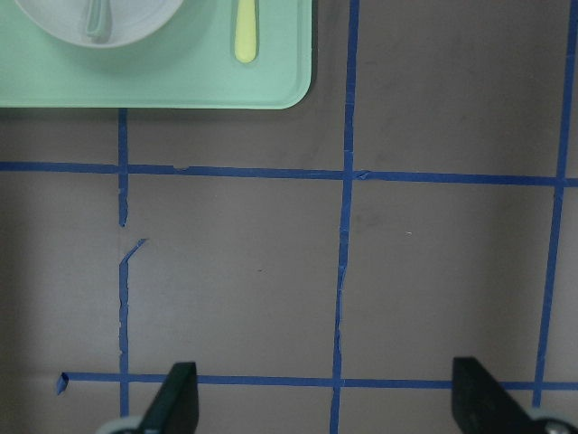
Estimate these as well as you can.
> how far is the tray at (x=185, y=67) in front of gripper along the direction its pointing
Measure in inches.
11.8 inches.
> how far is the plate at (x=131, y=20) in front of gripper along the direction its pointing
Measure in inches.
11.7 inches.
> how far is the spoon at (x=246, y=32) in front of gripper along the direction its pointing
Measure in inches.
11.8 inches.
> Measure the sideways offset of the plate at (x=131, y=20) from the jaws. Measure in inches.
Left by 7.1 inches.
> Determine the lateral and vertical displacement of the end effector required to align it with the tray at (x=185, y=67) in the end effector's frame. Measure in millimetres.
Left by 125 millimetres and up by 186 millimetres.
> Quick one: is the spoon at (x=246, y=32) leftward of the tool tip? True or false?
True.
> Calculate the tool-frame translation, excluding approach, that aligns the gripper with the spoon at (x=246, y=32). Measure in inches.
Left by 2.4 inches and up by 8.7 inches.
